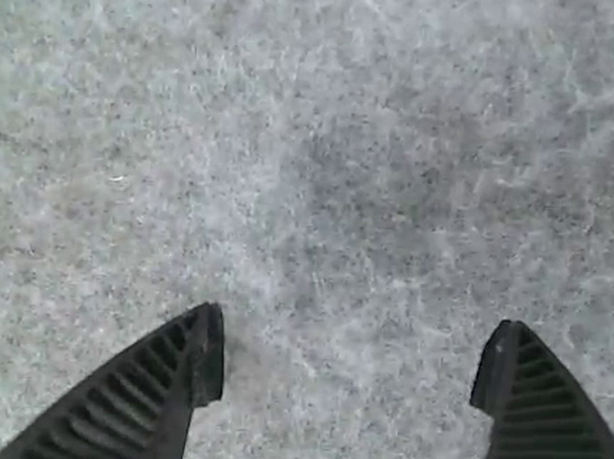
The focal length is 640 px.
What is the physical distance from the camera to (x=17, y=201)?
6.50 inches

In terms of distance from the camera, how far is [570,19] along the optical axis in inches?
6.10

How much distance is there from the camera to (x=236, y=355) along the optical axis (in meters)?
0.17

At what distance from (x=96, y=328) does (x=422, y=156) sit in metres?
0.10

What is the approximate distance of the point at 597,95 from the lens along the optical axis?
0.16 meters

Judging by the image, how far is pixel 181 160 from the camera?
0.16 m

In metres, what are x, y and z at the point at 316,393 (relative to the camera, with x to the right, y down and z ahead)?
(0.002, 0.044, 0.170)

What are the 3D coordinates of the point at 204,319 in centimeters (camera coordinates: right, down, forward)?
(-2.0, 1.8, 12.4)

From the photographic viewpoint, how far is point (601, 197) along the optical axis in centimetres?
16.1

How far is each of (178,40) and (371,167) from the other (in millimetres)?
58

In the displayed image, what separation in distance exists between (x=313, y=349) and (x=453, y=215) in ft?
0.16

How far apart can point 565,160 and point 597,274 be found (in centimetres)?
3.0

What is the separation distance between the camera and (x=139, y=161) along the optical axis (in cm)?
16.3

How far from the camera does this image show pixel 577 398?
10.8cm

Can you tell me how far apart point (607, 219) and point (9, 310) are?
6.15 inches

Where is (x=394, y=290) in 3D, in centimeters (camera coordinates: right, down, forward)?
(2.2, 1.6, 16.5)

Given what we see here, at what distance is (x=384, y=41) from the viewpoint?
0.515 ft

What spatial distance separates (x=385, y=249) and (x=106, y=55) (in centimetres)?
8.6
